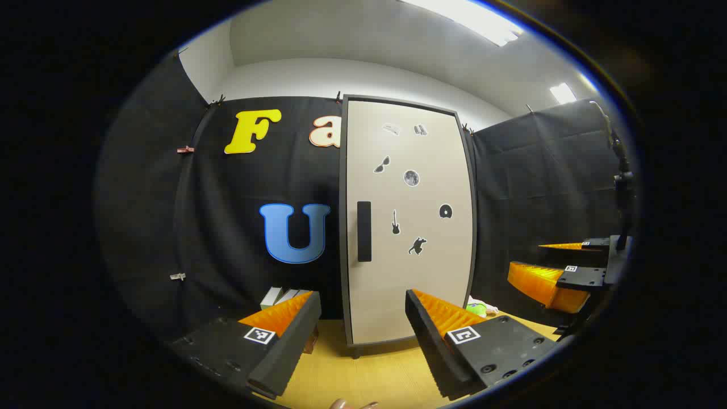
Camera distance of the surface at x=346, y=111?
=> Its depth is about 45.2 cm.
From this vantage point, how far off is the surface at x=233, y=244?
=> Looks like 66.6 cm.
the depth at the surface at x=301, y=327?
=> Roughly 9.1 cm from the viewpoint.
